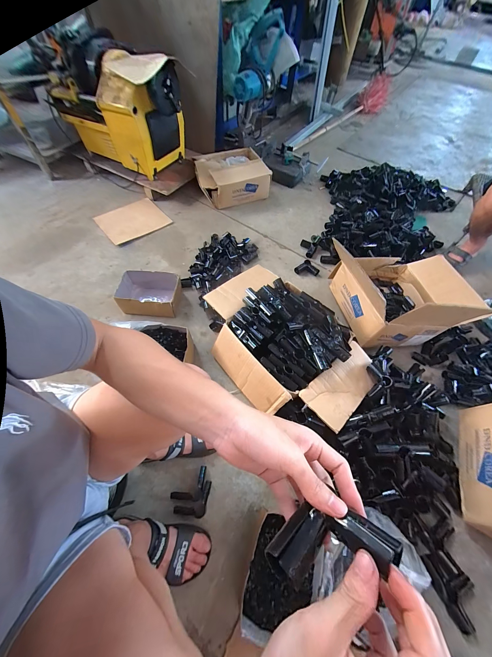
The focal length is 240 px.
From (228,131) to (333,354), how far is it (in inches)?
73.33

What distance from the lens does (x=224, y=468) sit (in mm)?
677

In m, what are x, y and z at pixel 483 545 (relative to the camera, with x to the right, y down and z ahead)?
(0.637, 0.580, 0.639)

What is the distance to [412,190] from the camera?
1.370 metres

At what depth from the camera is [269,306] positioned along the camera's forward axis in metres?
0.746

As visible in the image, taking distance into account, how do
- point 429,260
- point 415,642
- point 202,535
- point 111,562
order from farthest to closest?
point 429,260 > point 202,535 > point 111,562 > point 415,642

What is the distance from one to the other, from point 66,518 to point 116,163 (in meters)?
1.641

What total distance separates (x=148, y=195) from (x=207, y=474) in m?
1.340

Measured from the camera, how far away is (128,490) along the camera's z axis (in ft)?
2.133

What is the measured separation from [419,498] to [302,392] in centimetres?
36.6

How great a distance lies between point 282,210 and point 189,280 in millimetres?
700

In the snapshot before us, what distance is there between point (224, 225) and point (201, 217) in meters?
0.148

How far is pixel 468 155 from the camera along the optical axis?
182.1cm

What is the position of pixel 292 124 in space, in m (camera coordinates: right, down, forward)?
(0.399, -1.749, 2.053)

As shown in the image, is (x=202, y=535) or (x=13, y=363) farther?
(x=202, y=535)

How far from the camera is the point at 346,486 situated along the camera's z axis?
236mm

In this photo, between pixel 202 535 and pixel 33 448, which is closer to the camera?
pixel 33 448

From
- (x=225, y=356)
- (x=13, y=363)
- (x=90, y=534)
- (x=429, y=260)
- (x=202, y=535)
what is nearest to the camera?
(x=13, y=363)

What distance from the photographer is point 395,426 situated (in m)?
0.681

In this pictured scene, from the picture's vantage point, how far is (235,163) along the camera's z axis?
49.68 inches

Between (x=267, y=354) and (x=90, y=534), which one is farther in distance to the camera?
(x=267, y=354)

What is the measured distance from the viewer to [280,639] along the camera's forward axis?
0.547 ft

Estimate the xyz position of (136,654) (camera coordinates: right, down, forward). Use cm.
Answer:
(-11.0, 32.8, 24.1)
